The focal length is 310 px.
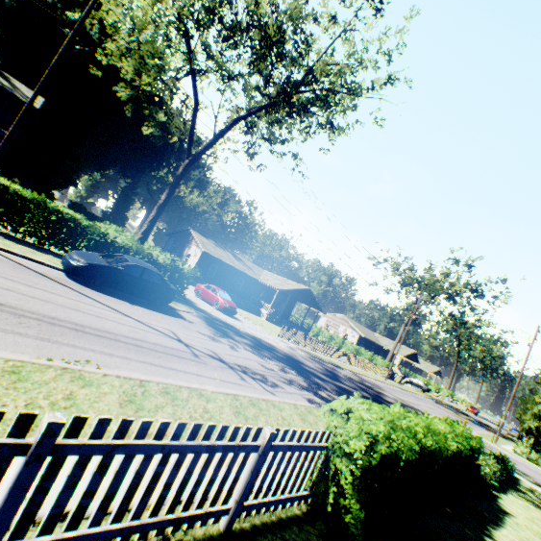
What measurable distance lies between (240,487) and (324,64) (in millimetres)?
20949

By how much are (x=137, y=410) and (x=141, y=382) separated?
1119 mm

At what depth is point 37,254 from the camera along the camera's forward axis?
13.2 metres

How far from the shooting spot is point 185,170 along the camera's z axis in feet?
66.1

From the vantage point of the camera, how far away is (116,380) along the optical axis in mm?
5961

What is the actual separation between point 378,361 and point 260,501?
150ft

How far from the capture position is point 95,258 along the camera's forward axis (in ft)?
42.3

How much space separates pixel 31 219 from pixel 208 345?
34.2ft

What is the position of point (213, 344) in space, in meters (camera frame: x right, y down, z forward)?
(-2.40, 3.13, 13.16)

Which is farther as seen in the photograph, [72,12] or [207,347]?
[72,12]

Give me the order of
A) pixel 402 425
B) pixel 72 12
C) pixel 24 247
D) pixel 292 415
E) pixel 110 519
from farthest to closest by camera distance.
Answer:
1. pixel 72 12
2. pixel 24 247
3. pixel 292 415
4. pixel 402 425
5. pixel 110 519

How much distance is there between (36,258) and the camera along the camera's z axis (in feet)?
40.5

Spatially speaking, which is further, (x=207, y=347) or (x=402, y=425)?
(x=207, y=347)

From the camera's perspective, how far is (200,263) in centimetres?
3851

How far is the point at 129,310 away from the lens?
11808 millimetres

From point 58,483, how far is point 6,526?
1148mm

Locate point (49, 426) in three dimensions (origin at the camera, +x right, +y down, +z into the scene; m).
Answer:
(-1.59, 1.12, 2.26)

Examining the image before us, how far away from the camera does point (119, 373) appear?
20.6 feet

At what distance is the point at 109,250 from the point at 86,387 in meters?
13.5

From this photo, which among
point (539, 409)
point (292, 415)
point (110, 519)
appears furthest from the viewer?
point (539, 409)

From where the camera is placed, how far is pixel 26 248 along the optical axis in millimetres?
13174

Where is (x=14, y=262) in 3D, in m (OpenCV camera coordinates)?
(-8.84, -0.27, 10.68)
